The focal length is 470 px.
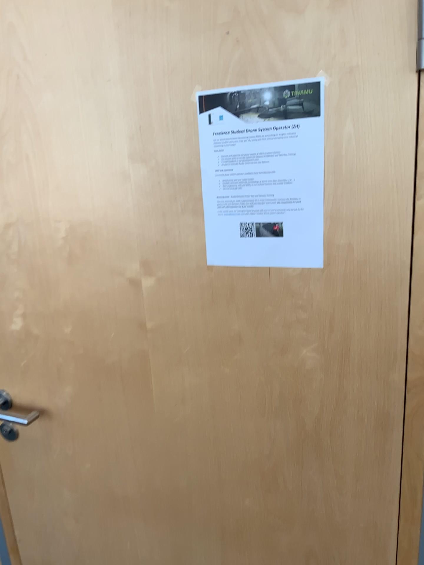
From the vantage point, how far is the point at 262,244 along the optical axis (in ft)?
2.67

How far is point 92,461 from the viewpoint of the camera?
111 cm

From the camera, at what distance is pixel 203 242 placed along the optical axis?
2.81 ft

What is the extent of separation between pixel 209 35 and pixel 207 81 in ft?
0.23

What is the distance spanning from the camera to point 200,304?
0.89 m

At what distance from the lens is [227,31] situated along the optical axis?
0.74m

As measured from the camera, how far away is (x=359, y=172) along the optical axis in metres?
0.73

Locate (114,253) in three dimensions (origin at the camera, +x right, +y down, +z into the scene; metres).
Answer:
(-0.19, -0.04, 0.93)

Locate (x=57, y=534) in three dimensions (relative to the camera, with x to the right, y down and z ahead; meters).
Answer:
(-0.41, 0.69, 1.25)

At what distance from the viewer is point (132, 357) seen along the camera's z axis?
98cm

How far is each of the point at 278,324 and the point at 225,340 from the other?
111mm

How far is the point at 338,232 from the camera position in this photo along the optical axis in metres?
0.77

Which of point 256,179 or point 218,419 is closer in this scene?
point 256,179

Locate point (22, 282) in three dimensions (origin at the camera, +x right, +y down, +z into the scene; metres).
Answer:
(-0.42, 0.01, 1.04)

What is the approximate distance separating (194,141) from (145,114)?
0.10 m

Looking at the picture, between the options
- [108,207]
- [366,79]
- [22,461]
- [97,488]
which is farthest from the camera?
[22,461]

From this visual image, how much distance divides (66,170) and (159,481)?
0.69 m

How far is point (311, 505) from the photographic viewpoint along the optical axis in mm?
918

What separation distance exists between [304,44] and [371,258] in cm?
34

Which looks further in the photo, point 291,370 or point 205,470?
point 205,470

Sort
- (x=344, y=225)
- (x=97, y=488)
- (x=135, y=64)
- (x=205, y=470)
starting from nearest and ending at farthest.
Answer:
(x=344, y=225) < (x=135, y=64) < (x=205, y=470) < (x=97, y=488)

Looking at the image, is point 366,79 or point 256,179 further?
point 256,179

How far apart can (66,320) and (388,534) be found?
29.9 inches
